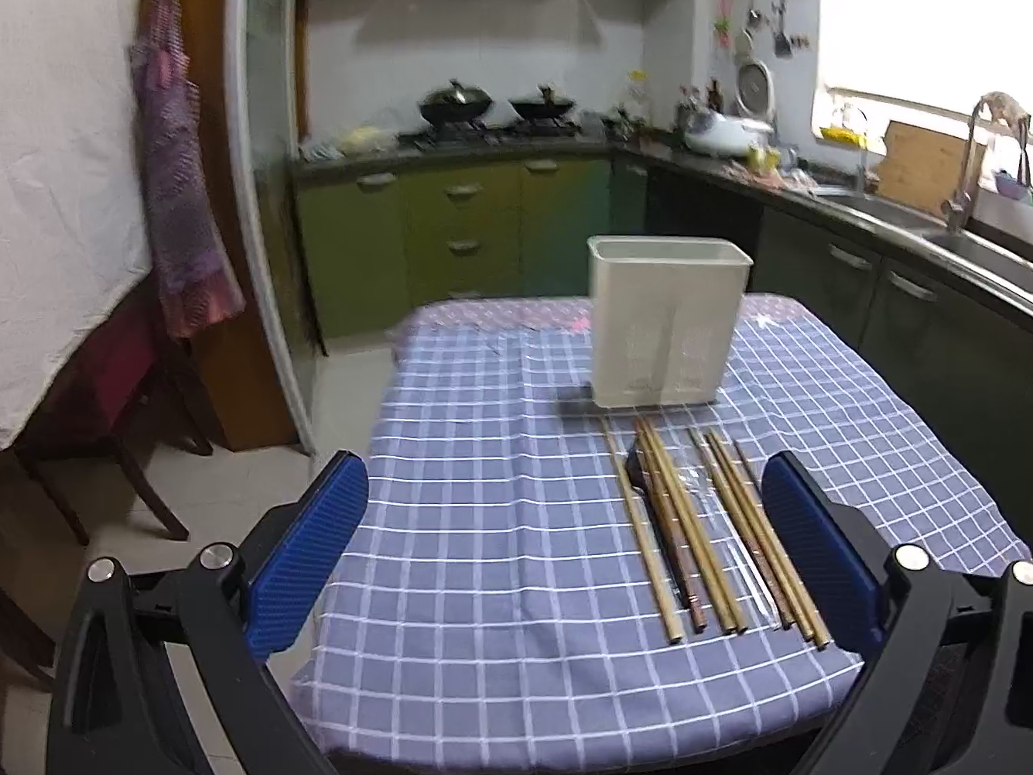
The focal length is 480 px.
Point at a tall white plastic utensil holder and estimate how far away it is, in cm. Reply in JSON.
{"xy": [668, 297], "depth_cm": 41.8}
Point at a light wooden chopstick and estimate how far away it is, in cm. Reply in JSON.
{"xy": [668, 612], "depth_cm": 27.0}
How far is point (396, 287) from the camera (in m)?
1.85
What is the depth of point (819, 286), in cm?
105.4
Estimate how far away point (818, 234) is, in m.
1.02
